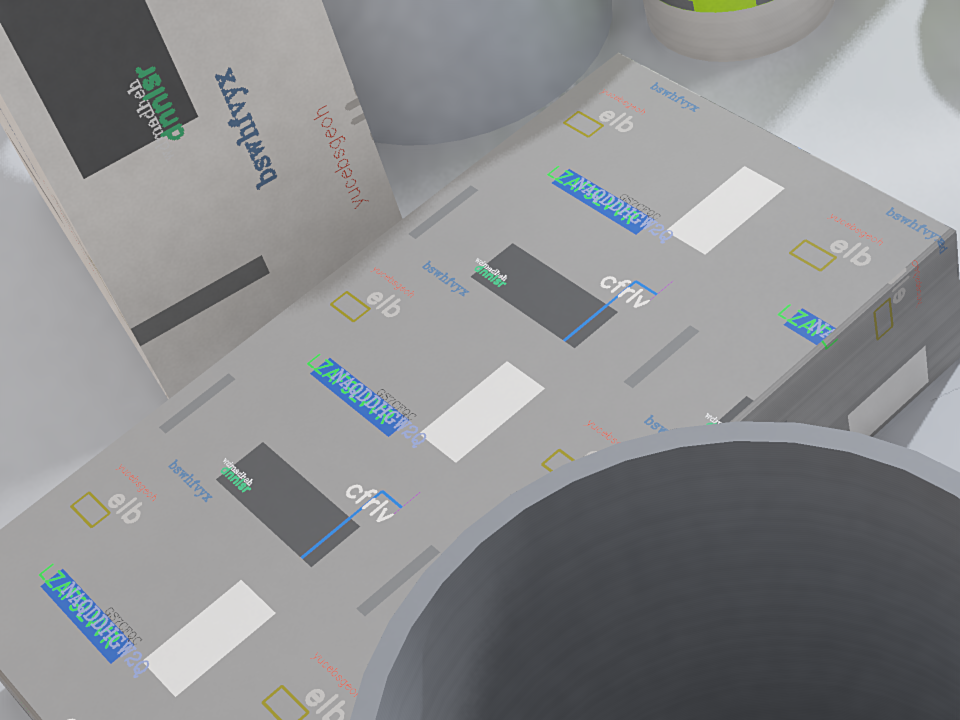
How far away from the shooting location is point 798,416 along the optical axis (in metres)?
0.34

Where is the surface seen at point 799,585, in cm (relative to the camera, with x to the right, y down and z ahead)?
(4.2, 2.9, 24.2)

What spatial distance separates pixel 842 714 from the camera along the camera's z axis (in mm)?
265

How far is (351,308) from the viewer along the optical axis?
1.193ft

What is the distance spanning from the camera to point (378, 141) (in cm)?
45.2

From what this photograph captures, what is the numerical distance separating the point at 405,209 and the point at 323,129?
57mm

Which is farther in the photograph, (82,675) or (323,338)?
(323,338)

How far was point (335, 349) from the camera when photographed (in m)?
0.36

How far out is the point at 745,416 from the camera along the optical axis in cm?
32.4

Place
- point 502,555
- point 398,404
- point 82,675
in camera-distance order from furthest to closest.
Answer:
point 398,404 > point 82,675 > point 502,555

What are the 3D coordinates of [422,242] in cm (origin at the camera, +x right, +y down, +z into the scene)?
(-1.2, -2.4, 37.1)

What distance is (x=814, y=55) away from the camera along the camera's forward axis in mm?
436

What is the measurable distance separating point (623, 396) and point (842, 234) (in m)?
0.05

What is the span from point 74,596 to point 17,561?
0.02m

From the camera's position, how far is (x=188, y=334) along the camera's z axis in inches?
15.51

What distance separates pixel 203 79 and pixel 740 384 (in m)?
0.12

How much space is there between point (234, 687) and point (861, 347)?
5.03 inches

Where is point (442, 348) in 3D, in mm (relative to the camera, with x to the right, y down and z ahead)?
(-7, -2, 351)

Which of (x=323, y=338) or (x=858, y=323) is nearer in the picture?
(x=858, y=323)

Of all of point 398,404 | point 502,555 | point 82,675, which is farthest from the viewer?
point 398,404

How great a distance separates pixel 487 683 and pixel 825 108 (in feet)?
0.74

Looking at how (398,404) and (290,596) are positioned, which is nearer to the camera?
(290,596)

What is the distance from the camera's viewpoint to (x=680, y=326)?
0.34 meters
